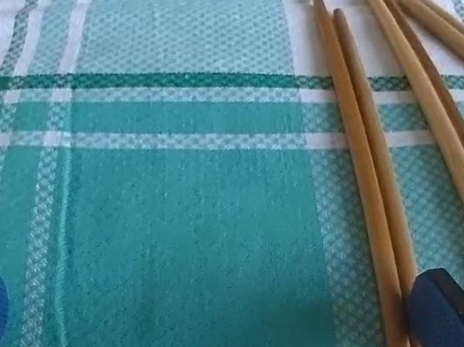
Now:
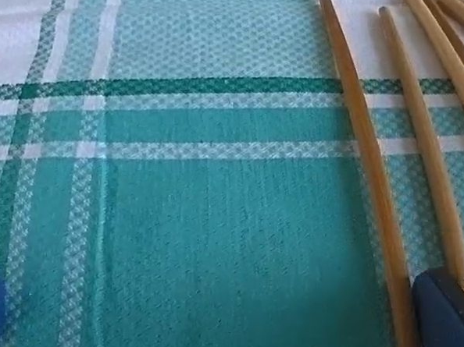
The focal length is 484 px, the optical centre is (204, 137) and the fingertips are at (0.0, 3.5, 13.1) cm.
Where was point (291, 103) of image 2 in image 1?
[248, 97]
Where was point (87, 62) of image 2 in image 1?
[56, 57]
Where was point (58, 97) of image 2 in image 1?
[28, 90]
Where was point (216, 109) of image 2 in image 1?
[176, 102]
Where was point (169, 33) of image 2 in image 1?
[135, 30]
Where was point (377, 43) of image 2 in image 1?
[334, 41]
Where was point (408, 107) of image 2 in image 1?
[363, 103]
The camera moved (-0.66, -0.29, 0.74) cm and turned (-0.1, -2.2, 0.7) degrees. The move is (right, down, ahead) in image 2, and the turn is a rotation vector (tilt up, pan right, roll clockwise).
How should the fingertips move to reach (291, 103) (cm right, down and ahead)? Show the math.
Match in image 1: (248, 97)
Lens distortion: small
Without the rotation = (248, 97) rotated by (0.1, 2.2, -0.7) degrees = (266, 95)
Shift in x = 266 - 291 = -25 px
Pixels from centre = 266 - 204 = 62 px
Depth = (focal length * move right - pixels from centre * move ahead) / shift = (484 * (-0.66) - 62 * 0.74) / (-25) = (-319.44 - 45.88) / (-25) = -365.32 / (-25) = 14.6 cm
Right of the camera = (x - centre x) * depth / focal length = (291 - 204) * 14.6 / 484 = 2.6 cm
Down from the camera = (y - centre y) * depth / focal length = (103 - 137) * 14.6 / 484 = -1.0 cm
From the fingertips = (right, down, depth) - fingertips = (2.6, -1.0, 14.6) - (0.0, 3.5, 13.1) = (2.6, -4.5, 1.5) cm
Would the fingertips close on that exact spot? no
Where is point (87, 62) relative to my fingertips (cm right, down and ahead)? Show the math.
Match in image 1: (56, 57)
Lens distortion: too large to triangulate
Depth: about 15.3 cm
Right of the camera = (x - centre x) * depth / focal length = (87 - 204) * 15.3 / 484 = -3.7 cm
Down from the camera = (y - centre y) * depth / focal length = (62 - 137) * 15.3 / 484 = -2.4 cm
From the fingertips = (right, down, depth) - fingertips = (-3.7, -2.4, 15.3) - (0.0, 3.5, 13.1) = (-3.7, -5.9, 2.2) cm
Would the fingertips close on that exact spot? no
